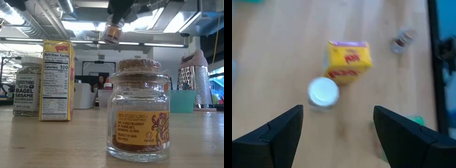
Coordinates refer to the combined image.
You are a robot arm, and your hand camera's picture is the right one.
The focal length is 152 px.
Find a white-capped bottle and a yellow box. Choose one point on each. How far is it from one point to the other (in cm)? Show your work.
White-capped bottle: pixel (323, 92), depth ≈ 22.9 cm
Yellow box: pixel (349, 61), depth ≈ 22.9 cm
Gap in the image plane ≈ 6.1 cm
Depth gap = 22.9 - 22.9 = 0.0 cm
Distance = √(gap in the image plane² + depth gap²) = √(6.1² + 0.0²) = 6.1 cm
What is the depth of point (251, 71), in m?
0.34
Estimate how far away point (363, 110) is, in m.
0.34
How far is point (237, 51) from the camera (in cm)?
34.7
